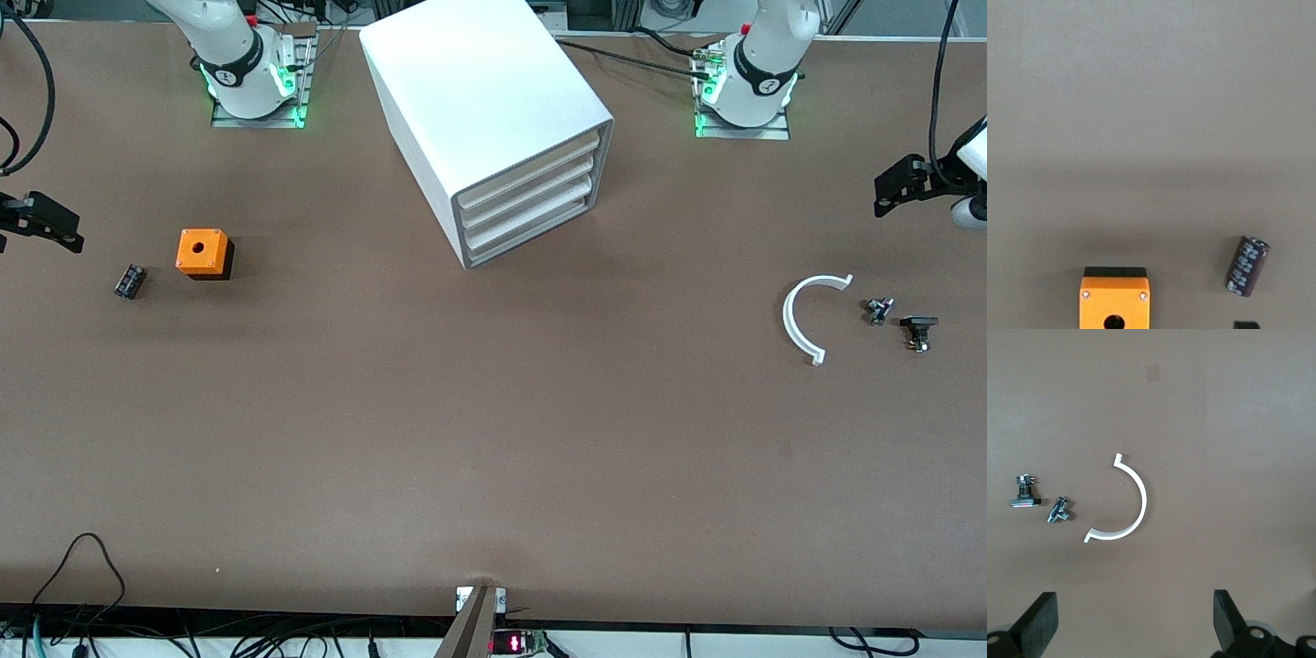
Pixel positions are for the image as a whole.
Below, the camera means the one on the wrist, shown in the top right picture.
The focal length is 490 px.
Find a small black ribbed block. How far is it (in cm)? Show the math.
Position in the image: (1249, 265)
Opposite edges: (1235, 294), (1257, 238)
Span in the image = sqrt((1257 - 1235)^2 + (294 - 238)^2) = 60 px
Real span ≈ 6.7 cm
Distance = focal length * real span / span in the image = 490 * 6.7 / 60 = 54.7 cm
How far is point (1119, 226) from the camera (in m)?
0.551
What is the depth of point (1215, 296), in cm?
56.5
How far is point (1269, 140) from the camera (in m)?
0.537
